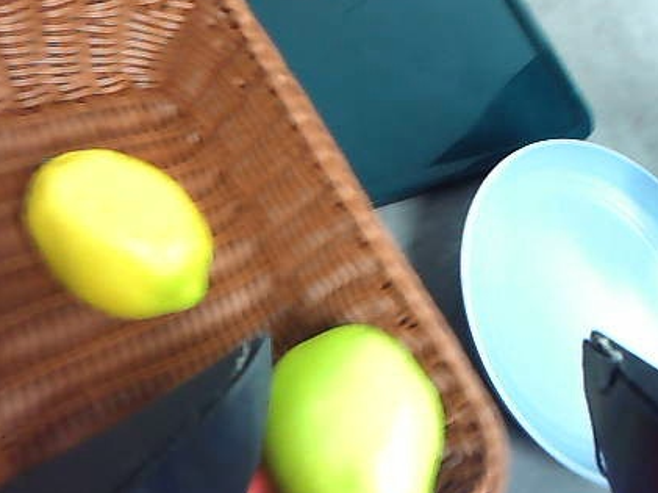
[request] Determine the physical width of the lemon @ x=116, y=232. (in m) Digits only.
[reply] 0.079
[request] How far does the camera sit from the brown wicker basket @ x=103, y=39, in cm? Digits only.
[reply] 34.2
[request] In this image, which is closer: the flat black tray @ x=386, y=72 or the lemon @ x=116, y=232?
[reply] lemon
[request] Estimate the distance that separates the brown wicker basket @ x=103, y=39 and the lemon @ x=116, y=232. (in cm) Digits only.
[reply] 12.1
